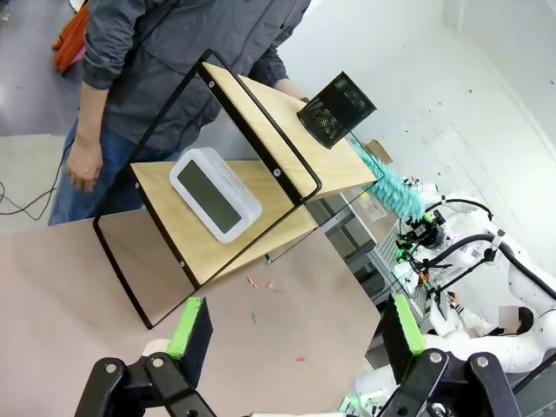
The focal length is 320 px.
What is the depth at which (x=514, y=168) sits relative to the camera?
106.58 inches

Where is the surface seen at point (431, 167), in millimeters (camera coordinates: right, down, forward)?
(1694, -509, 3194)

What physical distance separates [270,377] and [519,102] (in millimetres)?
3602

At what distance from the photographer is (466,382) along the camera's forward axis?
0.08 metres

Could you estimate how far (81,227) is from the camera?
46.1cm

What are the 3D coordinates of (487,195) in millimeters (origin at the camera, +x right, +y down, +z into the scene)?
(2286, -189, 2920)

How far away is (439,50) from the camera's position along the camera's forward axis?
2904 millimetres

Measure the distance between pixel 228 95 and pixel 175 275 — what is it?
1.199ft

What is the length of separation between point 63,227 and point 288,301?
1.738 feet

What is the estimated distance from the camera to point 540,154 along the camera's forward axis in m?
2.49

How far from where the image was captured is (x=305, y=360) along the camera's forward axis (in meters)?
0.66

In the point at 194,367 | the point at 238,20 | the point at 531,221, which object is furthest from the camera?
the point at 531,221

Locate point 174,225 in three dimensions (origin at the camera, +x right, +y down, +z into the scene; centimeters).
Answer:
(-13.9, 1.6, 40.6)

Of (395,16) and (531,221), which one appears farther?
(531,221)

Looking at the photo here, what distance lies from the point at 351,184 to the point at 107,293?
0.41m

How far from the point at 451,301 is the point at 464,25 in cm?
276.1

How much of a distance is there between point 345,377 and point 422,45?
3572mm

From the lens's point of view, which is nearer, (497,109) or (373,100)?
(497,109)

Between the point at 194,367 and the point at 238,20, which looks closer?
the point at 194,367

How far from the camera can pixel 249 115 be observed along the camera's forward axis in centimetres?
32.2

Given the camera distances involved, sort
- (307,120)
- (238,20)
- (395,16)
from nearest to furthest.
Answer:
(307,120) < (238,20) < (395,16)

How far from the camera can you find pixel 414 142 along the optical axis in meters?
3.24

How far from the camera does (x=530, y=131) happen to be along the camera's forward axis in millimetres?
2523
